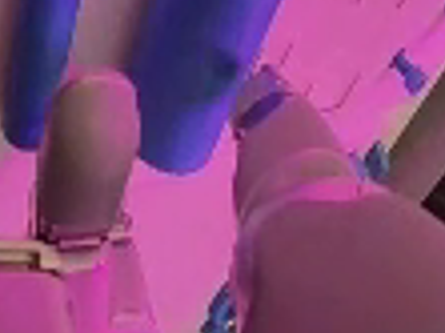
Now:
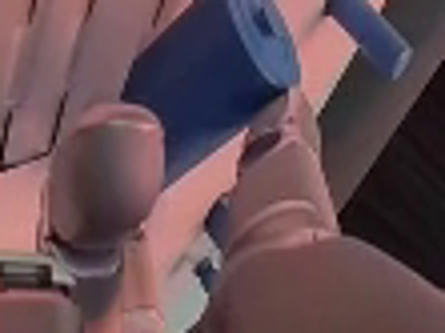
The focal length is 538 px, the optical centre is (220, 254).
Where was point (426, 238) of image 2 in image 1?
out of view
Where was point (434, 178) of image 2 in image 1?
out of view
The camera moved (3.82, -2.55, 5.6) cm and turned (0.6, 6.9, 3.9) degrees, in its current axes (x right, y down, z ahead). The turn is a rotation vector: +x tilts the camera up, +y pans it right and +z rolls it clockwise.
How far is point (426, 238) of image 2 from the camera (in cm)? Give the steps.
Same point in image 1: out of view, so can't triangulate
Estimated depth ≈ 176.1 cm
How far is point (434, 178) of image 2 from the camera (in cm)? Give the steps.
Same point in image 1: out of view, so can't triangulate
Estimated depth ≈ 196.6 cm
